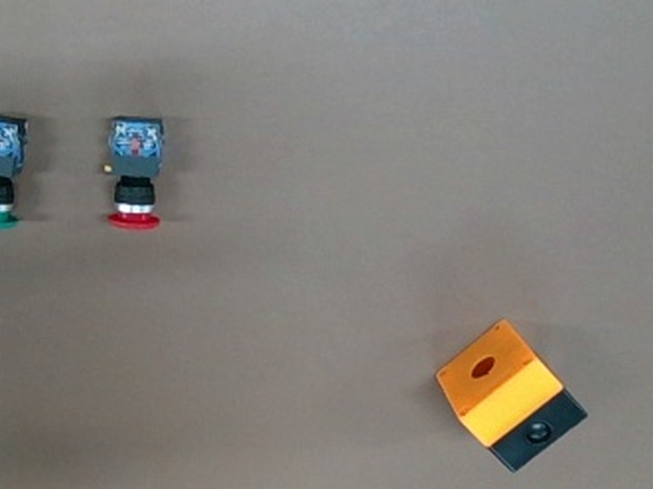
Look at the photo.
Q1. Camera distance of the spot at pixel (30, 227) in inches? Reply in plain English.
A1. It's roughly 22.0 inches from the lens.

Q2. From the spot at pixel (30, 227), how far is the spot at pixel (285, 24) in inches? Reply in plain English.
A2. It's about 9.4 inches.

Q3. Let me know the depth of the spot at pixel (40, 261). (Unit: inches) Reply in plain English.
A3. Approximately 22.3 inches.

